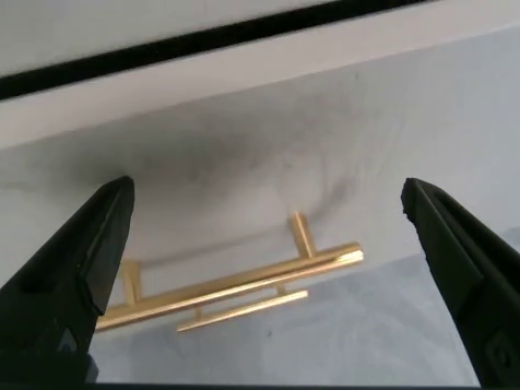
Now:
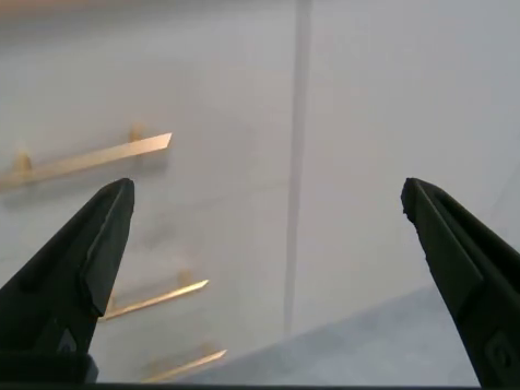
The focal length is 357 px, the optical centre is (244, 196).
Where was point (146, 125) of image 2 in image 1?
out of view
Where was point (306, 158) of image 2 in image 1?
out of view
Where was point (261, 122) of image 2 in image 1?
out of view
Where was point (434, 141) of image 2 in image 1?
out of view
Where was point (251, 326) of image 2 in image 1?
hidden
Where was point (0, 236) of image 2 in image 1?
out of view
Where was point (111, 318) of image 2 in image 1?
hidden
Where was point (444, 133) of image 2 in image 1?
out of view
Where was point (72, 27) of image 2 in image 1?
out of view
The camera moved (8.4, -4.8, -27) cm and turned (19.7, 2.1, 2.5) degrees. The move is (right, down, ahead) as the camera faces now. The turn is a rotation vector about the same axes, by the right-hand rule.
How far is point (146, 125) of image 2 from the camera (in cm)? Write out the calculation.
In image 1: out of view, so can't triangulate
Estimated depth ≈ 29.1 cm
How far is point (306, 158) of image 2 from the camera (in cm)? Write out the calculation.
In image 1: out of view, so can't triangulate
Estimated depth ≈ 37.4 cm
